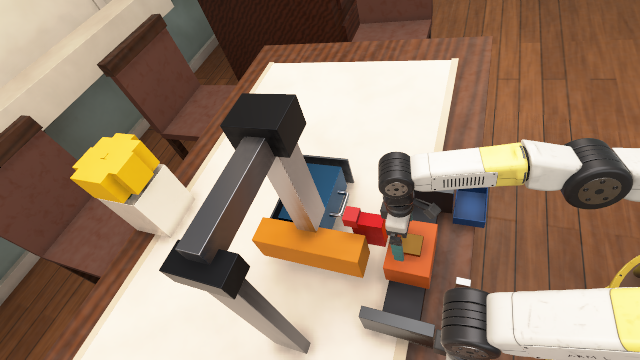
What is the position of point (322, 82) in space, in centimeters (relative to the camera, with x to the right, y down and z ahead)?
(1.2, -47.3, 167.4)

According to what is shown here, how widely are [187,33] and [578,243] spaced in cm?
375.1

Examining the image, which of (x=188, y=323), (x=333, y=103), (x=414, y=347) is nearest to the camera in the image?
(x=414, y=347)

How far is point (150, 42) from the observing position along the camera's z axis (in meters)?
2.098

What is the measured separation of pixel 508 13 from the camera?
298.2cm

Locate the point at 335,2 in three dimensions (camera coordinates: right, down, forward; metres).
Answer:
(0.109, -1.251, 2.431)

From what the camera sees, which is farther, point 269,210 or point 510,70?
point 510,70

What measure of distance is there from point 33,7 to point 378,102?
2.359 m

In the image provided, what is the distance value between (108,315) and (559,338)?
127.2 cm

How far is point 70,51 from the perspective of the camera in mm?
2009

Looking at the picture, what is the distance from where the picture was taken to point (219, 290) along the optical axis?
53.7 centimetres

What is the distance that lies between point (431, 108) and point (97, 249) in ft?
5.724

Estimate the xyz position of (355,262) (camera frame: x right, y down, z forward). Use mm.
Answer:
(90, 209, 876)

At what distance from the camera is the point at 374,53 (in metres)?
1.742

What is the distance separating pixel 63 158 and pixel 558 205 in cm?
265.5

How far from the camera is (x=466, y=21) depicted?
10.039 ft

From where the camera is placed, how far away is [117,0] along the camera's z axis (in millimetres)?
2402

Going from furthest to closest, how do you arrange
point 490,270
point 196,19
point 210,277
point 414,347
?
point 196,19 → point 490,270 → point 414,347 → point 210,277

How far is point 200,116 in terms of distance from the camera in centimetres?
227.2

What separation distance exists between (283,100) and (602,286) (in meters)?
1.713

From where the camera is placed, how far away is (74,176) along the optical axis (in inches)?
42.88

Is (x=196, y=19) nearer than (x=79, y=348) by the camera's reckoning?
No

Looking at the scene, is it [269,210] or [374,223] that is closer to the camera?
[374,223]
